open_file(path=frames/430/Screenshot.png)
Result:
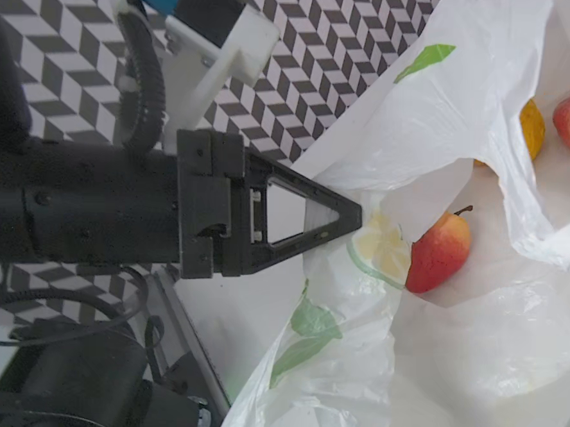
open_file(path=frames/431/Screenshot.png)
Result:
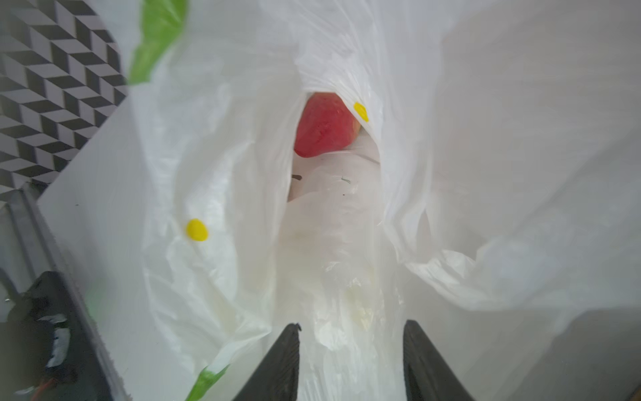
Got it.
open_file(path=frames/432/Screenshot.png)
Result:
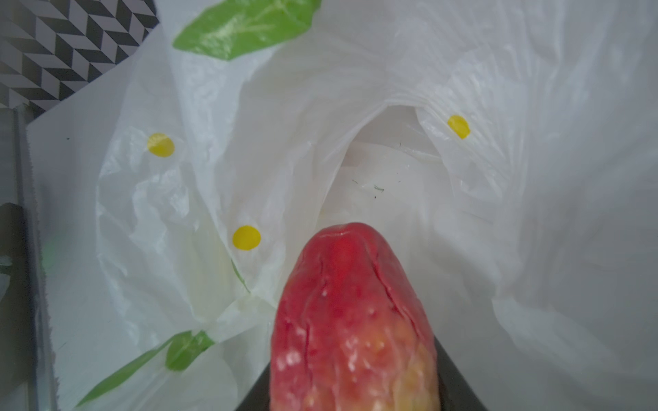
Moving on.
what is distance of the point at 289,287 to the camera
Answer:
Estimated at 7.7 cm.
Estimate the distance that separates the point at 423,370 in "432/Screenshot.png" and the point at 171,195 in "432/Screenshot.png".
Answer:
Roughly 12.2 cm.
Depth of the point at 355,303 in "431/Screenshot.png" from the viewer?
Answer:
That's 18.4 cm.
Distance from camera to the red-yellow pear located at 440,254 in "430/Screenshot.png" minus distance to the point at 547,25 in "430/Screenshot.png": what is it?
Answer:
It's 15.4 cm deeper.
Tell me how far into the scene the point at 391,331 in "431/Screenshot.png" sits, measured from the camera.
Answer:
The depth is 17.2 cm.
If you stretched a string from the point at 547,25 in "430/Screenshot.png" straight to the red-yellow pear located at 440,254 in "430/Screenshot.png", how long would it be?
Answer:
About 19.4 cm apart.
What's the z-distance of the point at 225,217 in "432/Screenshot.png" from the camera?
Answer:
Somewhere near 9.1 cm.
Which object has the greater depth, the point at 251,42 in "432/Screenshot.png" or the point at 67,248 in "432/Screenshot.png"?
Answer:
It would be the point at 67,248 in "432/Screenshot.png".
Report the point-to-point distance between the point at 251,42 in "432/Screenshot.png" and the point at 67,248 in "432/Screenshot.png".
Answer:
Roughly 27.5 cm.
